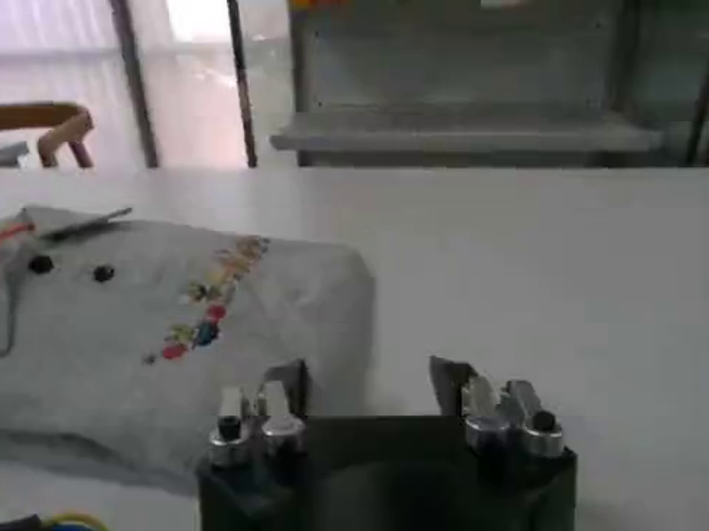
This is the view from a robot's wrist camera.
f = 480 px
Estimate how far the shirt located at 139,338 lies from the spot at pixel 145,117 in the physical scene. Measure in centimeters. 181.0
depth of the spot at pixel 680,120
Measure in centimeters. 102.5
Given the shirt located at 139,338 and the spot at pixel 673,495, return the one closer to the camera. spot at pixel 673,495
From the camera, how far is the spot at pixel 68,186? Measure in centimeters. 62.1
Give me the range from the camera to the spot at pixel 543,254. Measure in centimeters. 38.5
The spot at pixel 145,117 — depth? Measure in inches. 72.7
